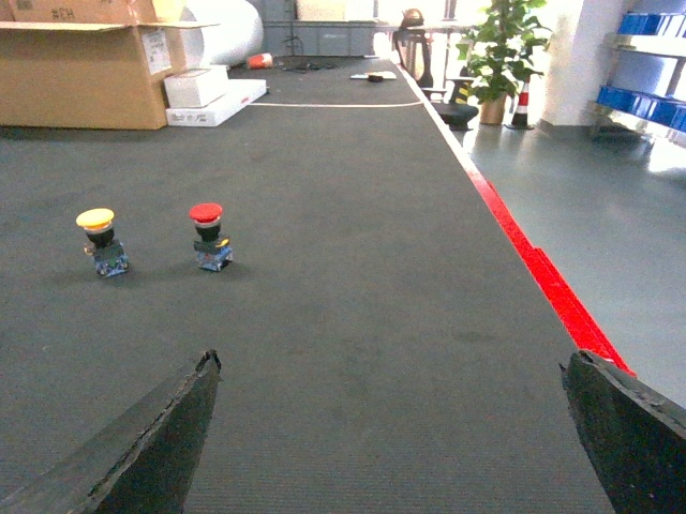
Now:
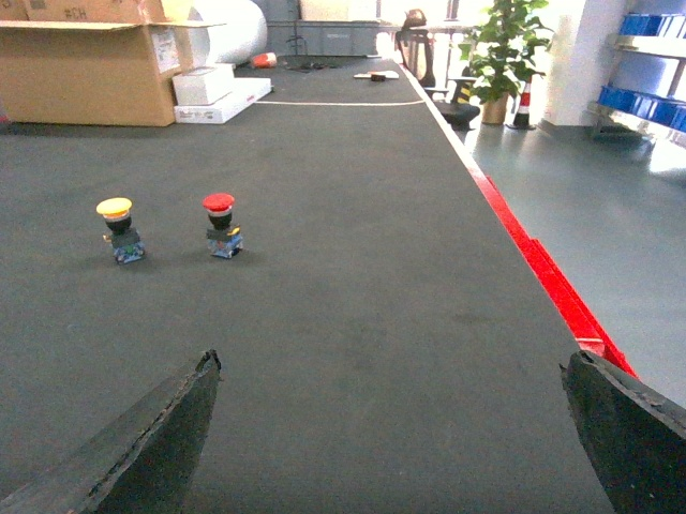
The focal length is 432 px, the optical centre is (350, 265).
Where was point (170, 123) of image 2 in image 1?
[162, 126]
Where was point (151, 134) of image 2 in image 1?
[142, 137]
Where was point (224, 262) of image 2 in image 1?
[213, 276]
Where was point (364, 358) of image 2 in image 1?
[360, 382]
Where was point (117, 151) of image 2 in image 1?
[106, 156]
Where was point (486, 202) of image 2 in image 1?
[487, 210]
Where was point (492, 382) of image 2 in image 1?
[497, 409]
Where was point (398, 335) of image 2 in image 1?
[396, 356]
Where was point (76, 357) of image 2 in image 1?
[51, 382]
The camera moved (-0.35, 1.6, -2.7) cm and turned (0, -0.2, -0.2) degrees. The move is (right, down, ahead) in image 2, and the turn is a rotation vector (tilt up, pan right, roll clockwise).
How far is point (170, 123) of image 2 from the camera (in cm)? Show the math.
In image 1: (162, 126)
Lens distortion: small
Without the rotation = (162, 126) rotated by (0, 0.2, 0.2) degrees = (164, 126)
Disparity in x = 164 − 170 = -6 px, too small to triangulate
Depth ≈ 119.8 cm
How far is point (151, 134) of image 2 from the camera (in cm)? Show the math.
In image 1: (142, 137)
Lens distortion: small
Without the rotation = (142, 137) rotated by (0, 0.2, 0.2) degrees = (144, 136)
Disparity in x = 144 − 151 = -7 px, too small to triangulate
Depth ≈ 110.8 cm
